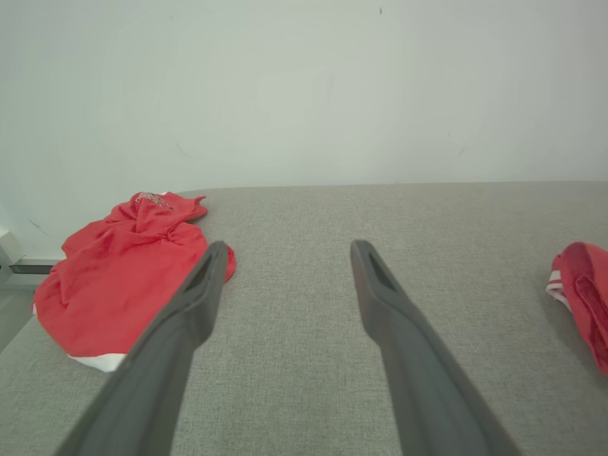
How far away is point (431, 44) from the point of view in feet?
1.819

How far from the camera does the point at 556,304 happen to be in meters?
0.272

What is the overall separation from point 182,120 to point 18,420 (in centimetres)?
56.8

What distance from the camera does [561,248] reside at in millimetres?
333

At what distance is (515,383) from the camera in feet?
0.724

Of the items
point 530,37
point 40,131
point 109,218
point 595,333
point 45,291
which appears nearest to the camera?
point 595,333

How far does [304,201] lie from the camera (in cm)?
46.4

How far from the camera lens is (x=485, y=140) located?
0.636 metres

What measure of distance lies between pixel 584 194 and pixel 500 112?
9.57 inches

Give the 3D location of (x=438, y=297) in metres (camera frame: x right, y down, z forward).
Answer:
(0.122, 0.064, 0.284)

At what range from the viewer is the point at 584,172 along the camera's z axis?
2.157 feet

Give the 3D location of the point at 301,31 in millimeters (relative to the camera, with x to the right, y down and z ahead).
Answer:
(-5, -347, 551)

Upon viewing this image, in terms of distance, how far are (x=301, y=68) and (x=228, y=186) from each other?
0.953ft

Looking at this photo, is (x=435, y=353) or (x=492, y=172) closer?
(x=435, y=353)

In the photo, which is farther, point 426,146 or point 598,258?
point 426,146

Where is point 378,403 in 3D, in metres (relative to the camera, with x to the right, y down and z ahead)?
(0.053, 0.126, 0.215)

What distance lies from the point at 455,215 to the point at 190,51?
1.773 feet

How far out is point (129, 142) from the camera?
660 mm

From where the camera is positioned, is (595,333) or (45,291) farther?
(45,291)

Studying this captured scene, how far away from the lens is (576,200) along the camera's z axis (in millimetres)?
424

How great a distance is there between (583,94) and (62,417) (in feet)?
2.923

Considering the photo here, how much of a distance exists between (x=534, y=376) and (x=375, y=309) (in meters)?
0.226

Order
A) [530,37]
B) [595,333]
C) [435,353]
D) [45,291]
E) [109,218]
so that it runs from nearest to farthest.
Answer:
[435,353]
[595,333]
[45,291]
[109,218]
[530,37]
